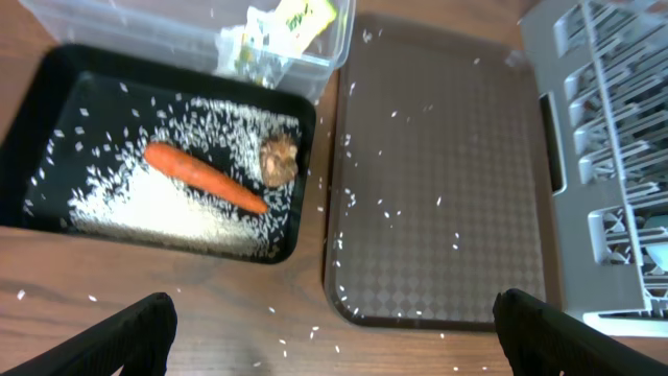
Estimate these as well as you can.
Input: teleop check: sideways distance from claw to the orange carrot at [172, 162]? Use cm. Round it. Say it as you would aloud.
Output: left: sixteen centimetres
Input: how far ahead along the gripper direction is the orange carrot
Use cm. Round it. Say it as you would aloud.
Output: twenty-four centimetres
